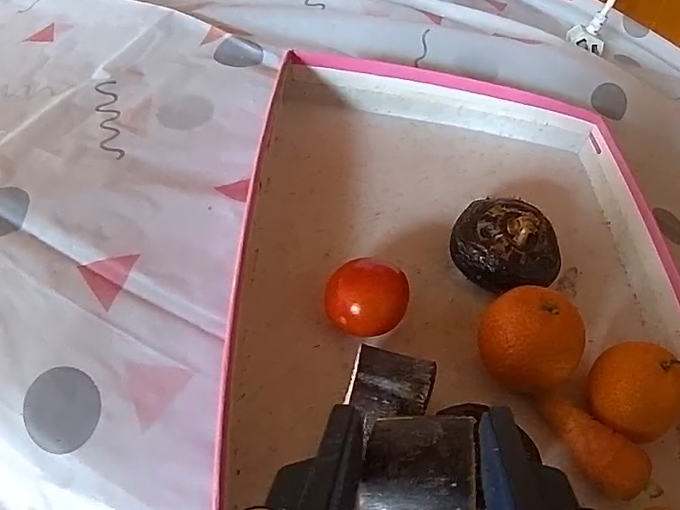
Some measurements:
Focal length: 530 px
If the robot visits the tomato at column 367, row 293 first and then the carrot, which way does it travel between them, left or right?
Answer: right
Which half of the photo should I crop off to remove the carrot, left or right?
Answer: right
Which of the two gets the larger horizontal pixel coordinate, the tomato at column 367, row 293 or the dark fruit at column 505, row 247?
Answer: the dark fruit
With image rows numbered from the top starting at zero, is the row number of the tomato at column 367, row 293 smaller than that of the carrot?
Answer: yes
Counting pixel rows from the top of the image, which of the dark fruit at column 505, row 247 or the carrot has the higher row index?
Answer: the carrot
